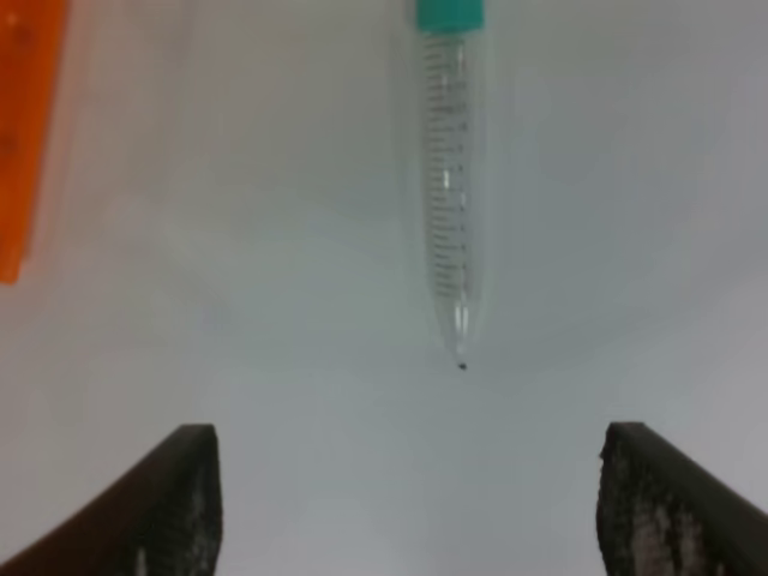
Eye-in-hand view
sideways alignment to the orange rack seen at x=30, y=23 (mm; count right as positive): -114
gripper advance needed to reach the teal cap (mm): 158
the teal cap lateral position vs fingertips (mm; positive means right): 16
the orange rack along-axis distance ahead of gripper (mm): 144
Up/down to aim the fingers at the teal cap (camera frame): up
